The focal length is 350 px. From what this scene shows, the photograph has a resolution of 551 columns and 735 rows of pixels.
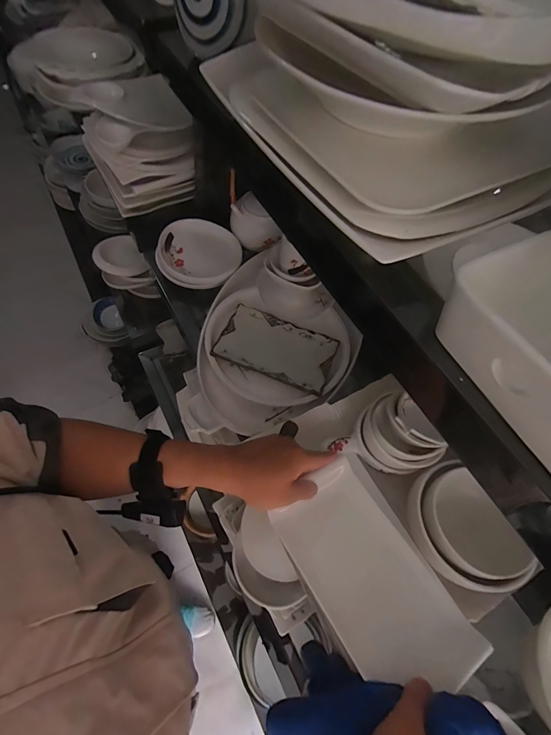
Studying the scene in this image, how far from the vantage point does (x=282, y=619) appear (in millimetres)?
726

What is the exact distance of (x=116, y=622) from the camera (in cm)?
27.6

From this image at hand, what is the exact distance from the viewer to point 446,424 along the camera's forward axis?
0.679 m

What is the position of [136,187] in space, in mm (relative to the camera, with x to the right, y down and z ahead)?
(-306, -391, 766)

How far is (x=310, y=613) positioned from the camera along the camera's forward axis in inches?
29.08

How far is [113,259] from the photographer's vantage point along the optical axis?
3.528 feet

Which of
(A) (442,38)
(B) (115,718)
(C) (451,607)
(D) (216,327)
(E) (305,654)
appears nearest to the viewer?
(B) (115,718)

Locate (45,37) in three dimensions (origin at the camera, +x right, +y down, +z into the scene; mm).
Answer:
(-714, -1015, 1080)

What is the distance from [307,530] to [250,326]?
0.370 m

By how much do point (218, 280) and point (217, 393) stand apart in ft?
0.792

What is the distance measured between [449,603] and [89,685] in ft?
1.184

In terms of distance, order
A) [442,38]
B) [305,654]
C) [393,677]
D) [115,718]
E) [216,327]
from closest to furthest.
[115,718]
[442,38]
[393,677]
[305,654]
[216,327]

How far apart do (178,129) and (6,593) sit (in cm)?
89.8

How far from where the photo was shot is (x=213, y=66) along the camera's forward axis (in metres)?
0.376

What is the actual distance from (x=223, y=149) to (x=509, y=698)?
1194 millimetres

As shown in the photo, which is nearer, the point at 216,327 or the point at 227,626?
the point at 216,327

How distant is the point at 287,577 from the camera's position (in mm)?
710

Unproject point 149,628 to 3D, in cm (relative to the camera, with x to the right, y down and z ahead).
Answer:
(-11.5, 23.7, 30.6)

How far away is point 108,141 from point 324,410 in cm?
70.1

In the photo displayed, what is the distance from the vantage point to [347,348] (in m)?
0.656

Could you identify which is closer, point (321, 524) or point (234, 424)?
point (321, 524)

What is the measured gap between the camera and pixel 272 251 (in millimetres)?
650
